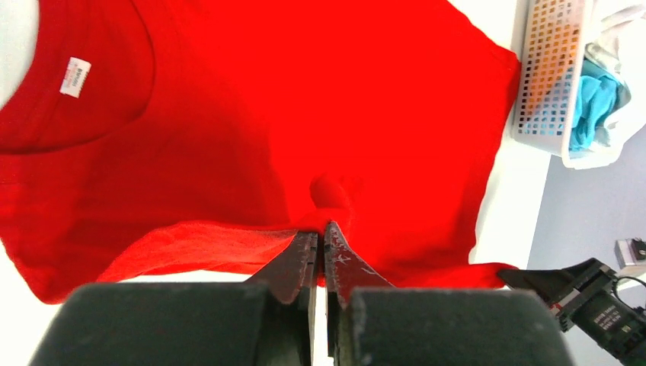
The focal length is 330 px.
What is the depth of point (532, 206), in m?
0.687
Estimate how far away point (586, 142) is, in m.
0.554
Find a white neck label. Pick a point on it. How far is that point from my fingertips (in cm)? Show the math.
Where the fingertips would meet: pixel (316, 221), depth ≈ 14.9 cm
White neck label: pixel (75, 76), depth ≈ 24.0 cm
Ahead = object depth − fingertip depth = 24.0 − 14.9 = 9.1 cm
Right of the fingertips ≈ -17.8 cm
Down from the fingertips ≈ -9.4 cm
Straight-line distance = √(ahead² + right² + down²) = √(9.1² + (-17.8)² + (-9.4)²) = 22.1 cm
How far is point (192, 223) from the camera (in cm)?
29.3
